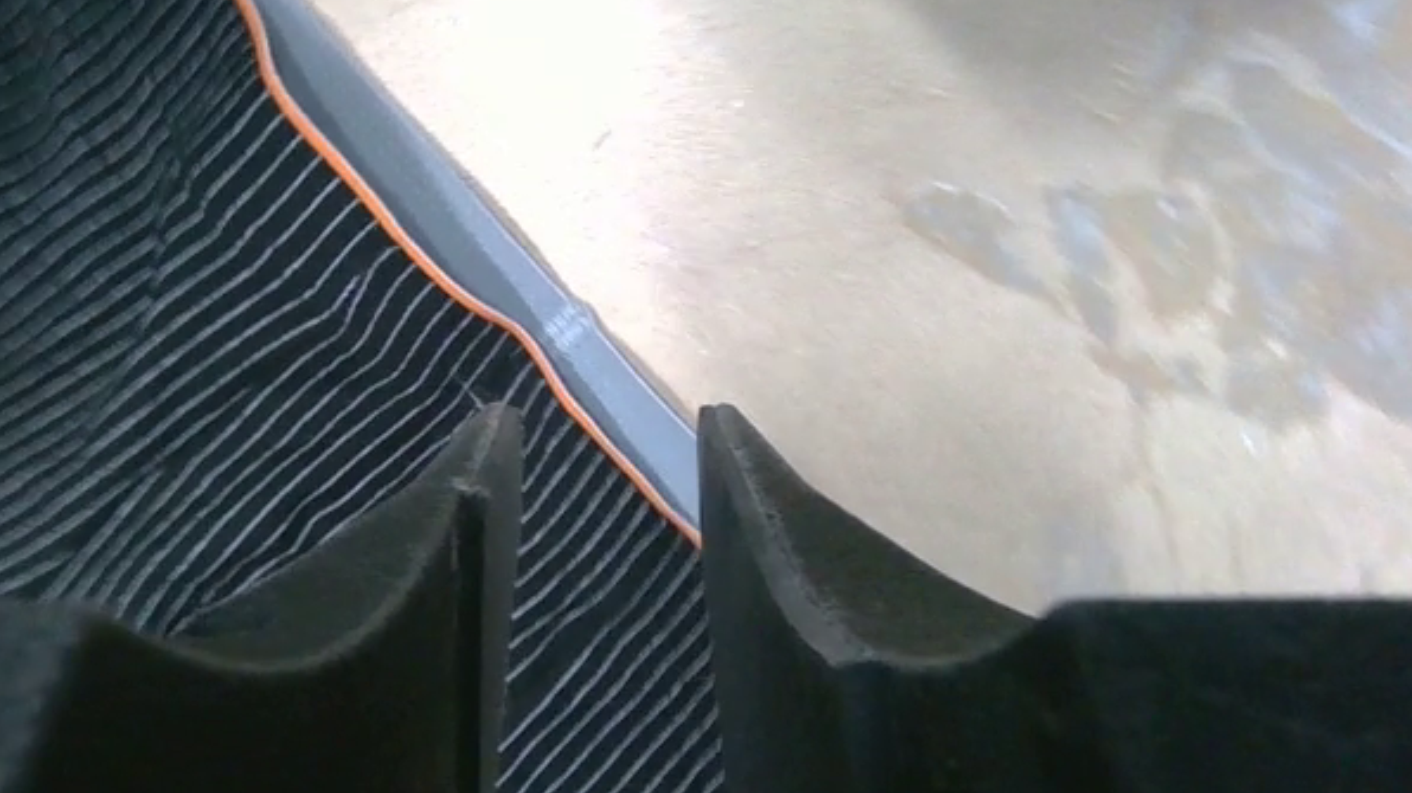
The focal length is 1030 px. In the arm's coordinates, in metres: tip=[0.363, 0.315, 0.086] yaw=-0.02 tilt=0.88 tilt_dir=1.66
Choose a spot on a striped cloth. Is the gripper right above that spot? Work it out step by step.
Striped cloth: at (81, 363)
Spot straight below the gripper: (658, 381)
Offset right in the picture ≈ -0.132 m
Offset up in the picture ≈ 0.002 m
Picture right, in the arm's axes = (cos(yaw), sin(yaw)) = (cos(-0.02), sin(-0.02)) = (1.000, -0.020)
Picture up, in the arm's axes = (-sin(yaw), cos(yaw)) = (0.020, 1.000)
Move = offset right * picture right + offset up * picture up = -0.132 * (1.000, -0.020) + 0.002 * (0.020, 1.000) = (-0.132, 0.005) m
Target = tip + move = (0.363, 0.315) + (-0.132, 0.005) = (0.231, 0.320) m
Distance to move = sqrt((-0.132)^2 + 0.005^2) = 0.132 m
Lined up (within 0.02 m)? 0.132 >= 0.02, so no
